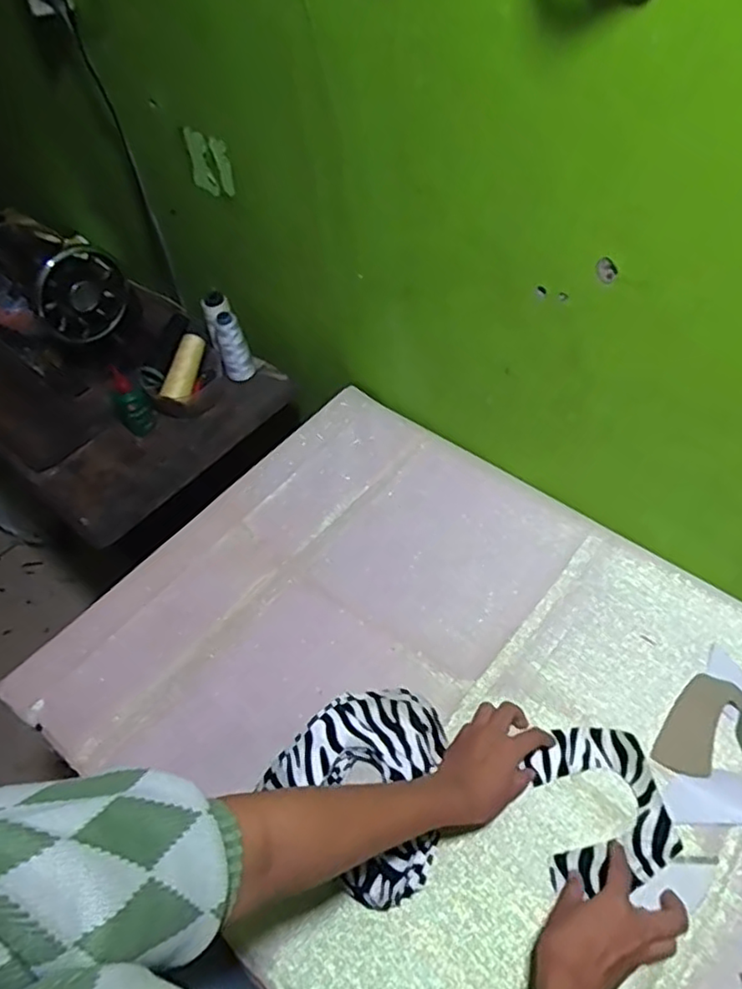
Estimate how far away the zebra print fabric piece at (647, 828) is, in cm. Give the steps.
Opposite edges: (598, 727), (633, 891)
Physical span ≈ 16.1 cm
Span in the image = sqrt((633 - 598)^2 + (891 - 727)^2) = 168 px
Focal length ≈ 650 px
Depth = focal length * physical span / span in the image = 650 * 16.1 / 168 = 62.3 cm
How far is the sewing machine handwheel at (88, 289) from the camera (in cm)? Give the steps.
Opposite edges: (82, 244), (82, 345)
Physical span ≈ 14.5 cm
Span in the image = 345 - 244 = 101 px
Depth = focal length * physical span / span in the image = 650 * 14.5 / 101 = 93.3 cm
